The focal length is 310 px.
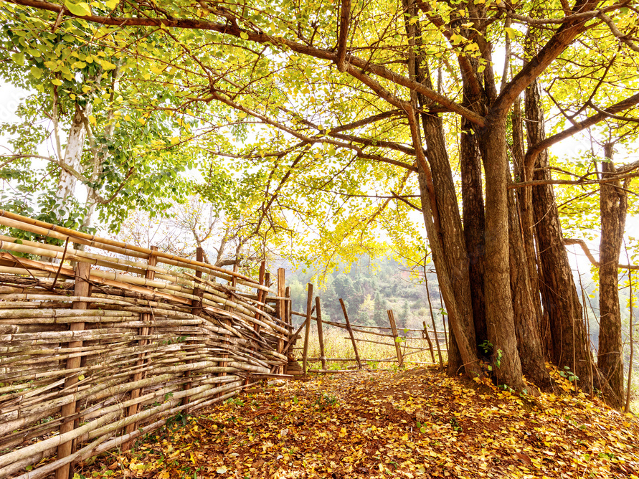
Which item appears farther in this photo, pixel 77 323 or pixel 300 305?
pixel 300 305

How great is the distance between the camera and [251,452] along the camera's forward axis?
2780 millimetres

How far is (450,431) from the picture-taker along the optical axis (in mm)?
2864

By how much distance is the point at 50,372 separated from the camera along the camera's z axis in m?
2.20

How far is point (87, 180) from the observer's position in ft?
17.7

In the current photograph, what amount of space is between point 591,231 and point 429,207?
548cm

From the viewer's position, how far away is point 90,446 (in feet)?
7.82

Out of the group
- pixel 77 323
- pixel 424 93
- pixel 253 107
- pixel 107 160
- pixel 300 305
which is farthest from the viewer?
pixel 300 305

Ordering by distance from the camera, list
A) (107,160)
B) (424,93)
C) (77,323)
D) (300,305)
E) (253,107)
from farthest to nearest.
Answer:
(300,305) > (107,160) > (253,107) > (424,93) > (77,323)

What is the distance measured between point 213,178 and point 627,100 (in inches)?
278

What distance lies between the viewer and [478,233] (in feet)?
13.9

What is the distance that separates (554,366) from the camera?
408 cm

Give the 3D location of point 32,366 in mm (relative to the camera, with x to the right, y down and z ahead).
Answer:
(-2051, 903, 2162)

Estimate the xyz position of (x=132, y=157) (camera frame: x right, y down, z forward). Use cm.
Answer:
(-348, -152, 567)

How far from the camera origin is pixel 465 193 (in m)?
4.52

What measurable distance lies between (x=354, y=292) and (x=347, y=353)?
66.9 ft

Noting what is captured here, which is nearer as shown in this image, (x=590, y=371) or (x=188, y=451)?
(x=188, y=451)

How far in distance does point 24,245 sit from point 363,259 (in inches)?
1412

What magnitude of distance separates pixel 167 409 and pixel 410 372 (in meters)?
3.16

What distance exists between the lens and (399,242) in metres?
7.46

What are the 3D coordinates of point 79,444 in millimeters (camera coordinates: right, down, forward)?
(-1894, 1610, 2393)

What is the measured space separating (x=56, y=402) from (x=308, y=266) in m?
5.55

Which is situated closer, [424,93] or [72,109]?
[424,93]
